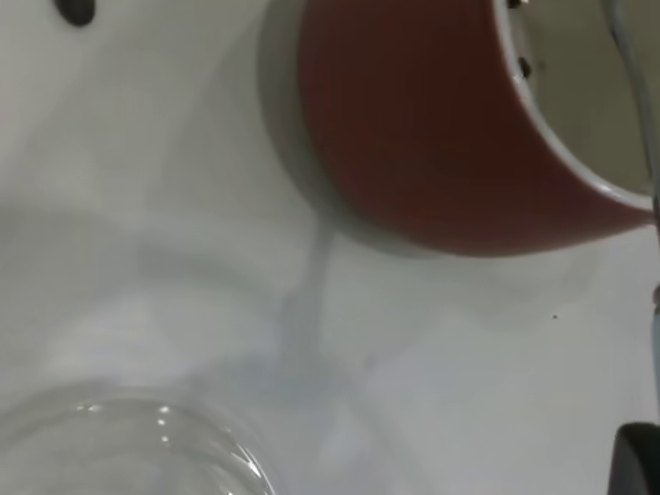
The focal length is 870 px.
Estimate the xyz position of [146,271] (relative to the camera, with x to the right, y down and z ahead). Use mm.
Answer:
(-45, 6, 216)

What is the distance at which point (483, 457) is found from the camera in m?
0.254

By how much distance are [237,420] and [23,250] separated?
67mm

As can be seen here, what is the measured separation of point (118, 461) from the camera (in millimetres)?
212

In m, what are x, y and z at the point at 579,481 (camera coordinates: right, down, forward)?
(0.079, 0.074, 0.268)

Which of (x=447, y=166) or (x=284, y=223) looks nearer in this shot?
(x=447, y=166)

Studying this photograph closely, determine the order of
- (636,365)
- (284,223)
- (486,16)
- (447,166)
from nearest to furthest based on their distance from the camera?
1. (486,16)
2. (447,166)
3. (284,223)
4. (636,365)

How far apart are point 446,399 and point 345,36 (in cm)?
11.1

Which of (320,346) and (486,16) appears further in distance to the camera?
(320,346)

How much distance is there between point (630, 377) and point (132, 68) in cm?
18.0

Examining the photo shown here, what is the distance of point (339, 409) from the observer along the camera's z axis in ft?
0.774

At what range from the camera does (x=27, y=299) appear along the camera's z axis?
0.205 m

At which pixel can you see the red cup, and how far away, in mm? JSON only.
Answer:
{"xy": [420, 125], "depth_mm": 179}

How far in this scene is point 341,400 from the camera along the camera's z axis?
23.6 centimetres

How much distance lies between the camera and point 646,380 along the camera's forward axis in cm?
28.1

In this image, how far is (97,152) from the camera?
213 millimetres

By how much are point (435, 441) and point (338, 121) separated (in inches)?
3.97

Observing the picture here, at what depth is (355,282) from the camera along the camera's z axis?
239 mm
